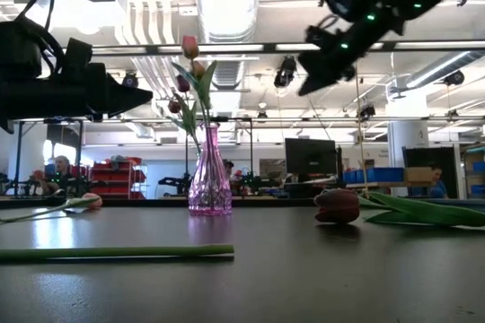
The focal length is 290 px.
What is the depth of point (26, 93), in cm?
39.4
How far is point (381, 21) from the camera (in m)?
0.494
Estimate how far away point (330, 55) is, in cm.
55.8
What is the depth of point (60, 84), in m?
0.413
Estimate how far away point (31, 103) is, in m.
0.399
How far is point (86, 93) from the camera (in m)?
0.367
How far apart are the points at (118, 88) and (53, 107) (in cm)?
9.2
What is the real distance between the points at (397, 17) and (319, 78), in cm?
15.0
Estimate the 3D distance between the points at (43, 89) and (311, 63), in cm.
43.1
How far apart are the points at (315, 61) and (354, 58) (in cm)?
8.8
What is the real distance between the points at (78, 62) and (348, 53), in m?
0.462
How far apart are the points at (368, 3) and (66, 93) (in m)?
0.522
